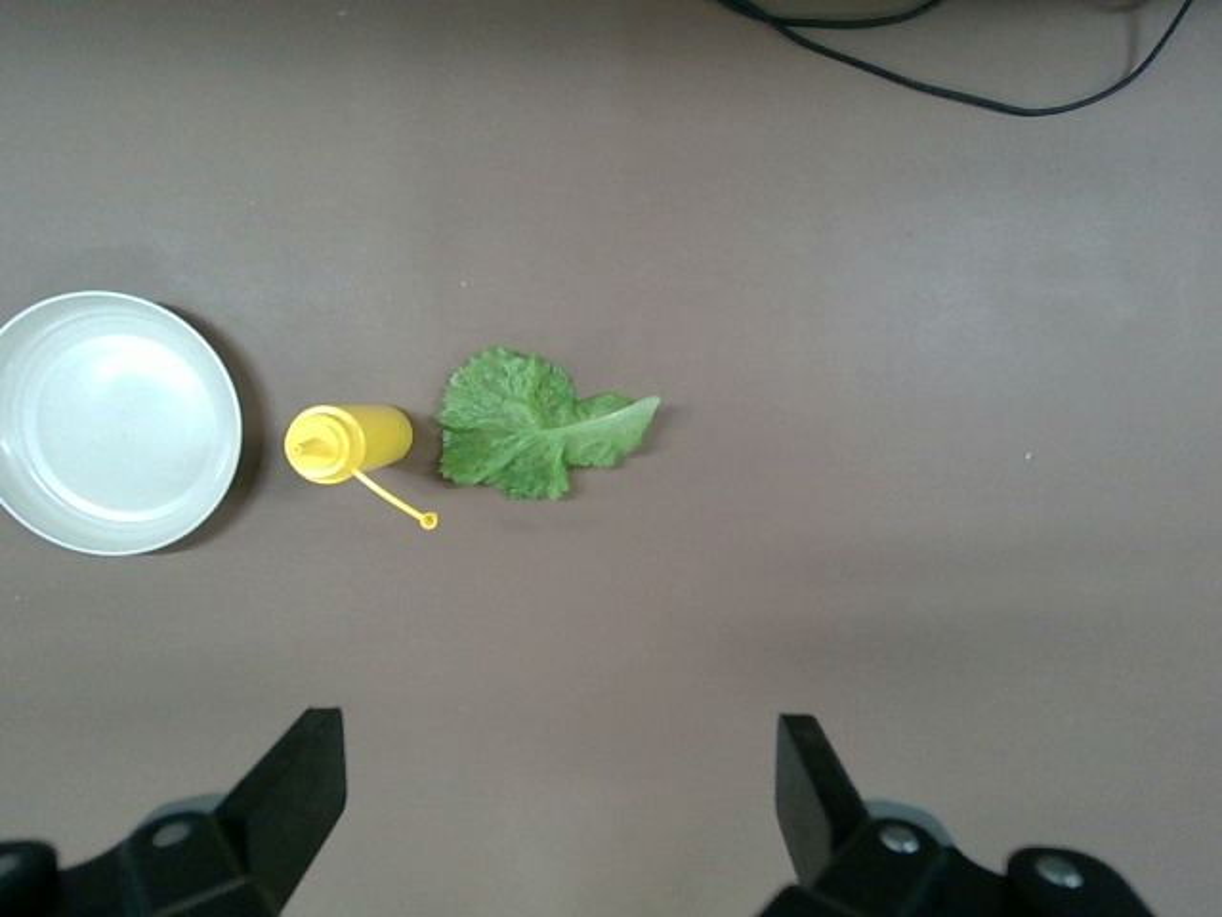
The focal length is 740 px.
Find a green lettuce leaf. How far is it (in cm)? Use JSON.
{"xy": [516, 421], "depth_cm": 56.5}
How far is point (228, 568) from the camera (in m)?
0.589
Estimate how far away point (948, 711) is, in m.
0.626
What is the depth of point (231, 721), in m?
0.601
